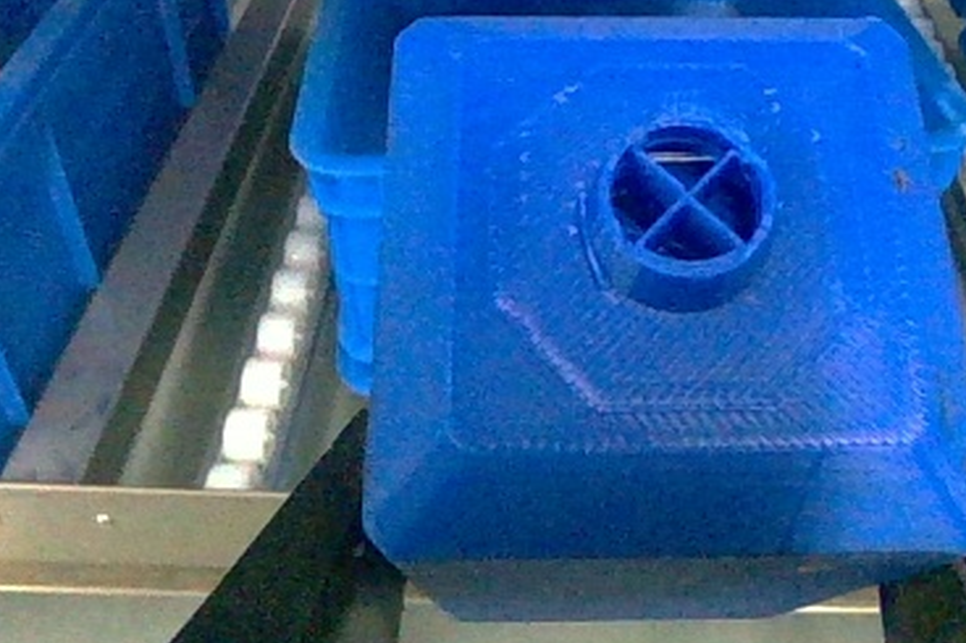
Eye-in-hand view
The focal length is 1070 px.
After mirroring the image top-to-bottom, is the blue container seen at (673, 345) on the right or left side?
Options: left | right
right

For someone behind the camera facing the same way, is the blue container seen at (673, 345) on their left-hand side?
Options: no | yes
no

